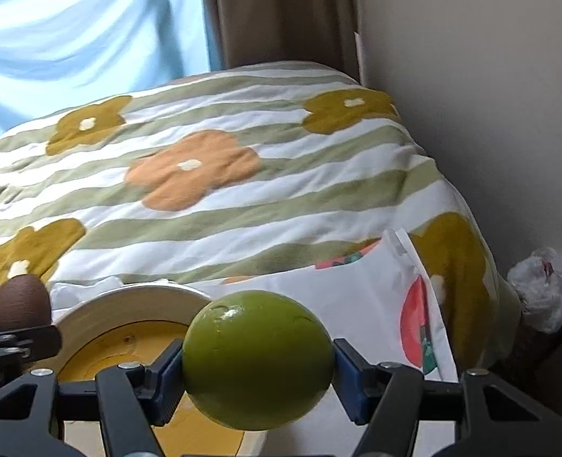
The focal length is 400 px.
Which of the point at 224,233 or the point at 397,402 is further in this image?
the point at 224,233

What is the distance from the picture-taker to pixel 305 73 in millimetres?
1166

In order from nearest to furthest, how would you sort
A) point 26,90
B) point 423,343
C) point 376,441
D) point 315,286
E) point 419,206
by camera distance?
point 376,441, point 423,343, point 315,286, point 419,206, point 26,90

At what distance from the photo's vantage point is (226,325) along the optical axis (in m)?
0.12

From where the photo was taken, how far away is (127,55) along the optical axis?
1.36 m

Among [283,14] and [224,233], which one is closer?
[224,233]

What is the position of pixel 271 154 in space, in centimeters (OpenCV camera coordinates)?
(-2.0, -15.6, 83.8)

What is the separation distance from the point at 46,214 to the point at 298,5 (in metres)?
1.05

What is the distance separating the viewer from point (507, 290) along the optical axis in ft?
1.96

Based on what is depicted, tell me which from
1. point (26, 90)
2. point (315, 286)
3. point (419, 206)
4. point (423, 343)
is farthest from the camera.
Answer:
point (26, 90)

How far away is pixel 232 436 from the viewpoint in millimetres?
235

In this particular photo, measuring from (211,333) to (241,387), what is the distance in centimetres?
1.8

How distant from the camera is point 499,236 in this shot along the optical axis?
829mm

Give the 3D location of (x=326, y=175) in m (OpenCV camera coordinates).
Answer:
(0.085, -0.101, 0.752)

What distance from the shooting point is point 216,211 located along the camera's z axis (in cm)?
72.1

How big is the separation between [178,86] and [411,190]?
78.6 centimetres

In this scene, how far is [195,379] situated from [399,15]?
3.727 ft

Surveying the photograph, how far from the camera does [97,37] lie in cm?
128.0

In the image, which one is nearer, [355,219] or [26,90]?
[355,219]

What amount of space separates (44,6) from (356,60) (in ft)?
3.88

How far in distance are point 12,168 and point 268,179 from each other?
78.3cm

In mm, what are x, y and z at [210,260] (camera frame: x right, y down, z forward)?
(-112, 51, 628)

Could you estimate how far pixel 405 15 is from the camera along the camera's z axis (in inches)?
37.15
